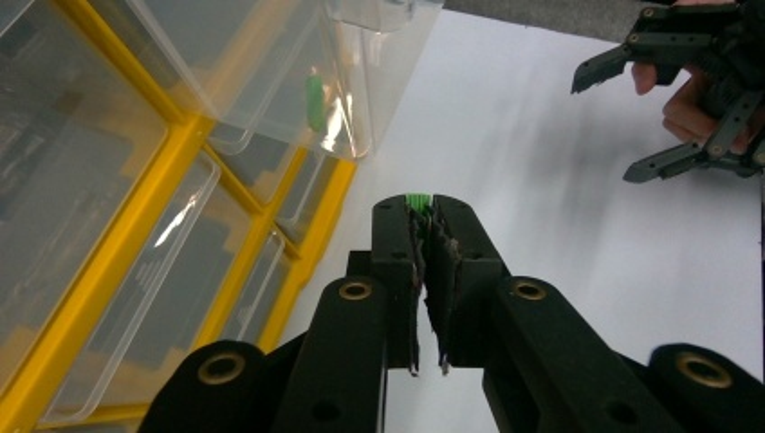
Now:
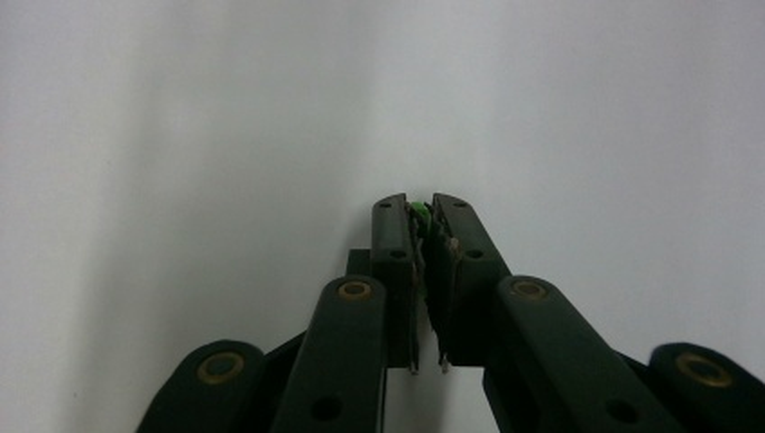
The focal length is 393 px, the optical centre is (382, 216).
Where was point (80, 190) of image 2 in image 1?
hidden
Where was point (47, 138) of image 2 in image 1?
hidden
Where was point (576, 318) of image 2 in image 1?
on the gripper
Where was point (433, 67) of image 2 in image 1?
[600, 306]
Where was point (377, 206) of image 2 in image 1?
on the gripper
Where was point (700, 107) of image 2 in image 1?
[704, 339]
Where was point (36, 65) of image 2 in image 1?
hidden
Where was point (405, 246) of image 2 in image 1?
on the gripper
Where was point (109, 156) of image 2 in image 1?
hidden
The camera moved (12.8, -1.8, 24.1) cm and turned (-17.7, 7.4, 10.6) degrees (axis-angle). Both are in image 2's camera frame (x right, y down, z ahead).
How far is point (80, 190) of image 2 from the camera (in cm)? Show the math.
Same point in image 1: hidden, so can't triangulate
Depth by eye ~ 11.2 cm
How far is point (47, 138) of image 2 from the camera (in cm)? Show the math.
Same point in image 1: hidden, so can't triangulate
Depth by eye ~ 11.3 cm
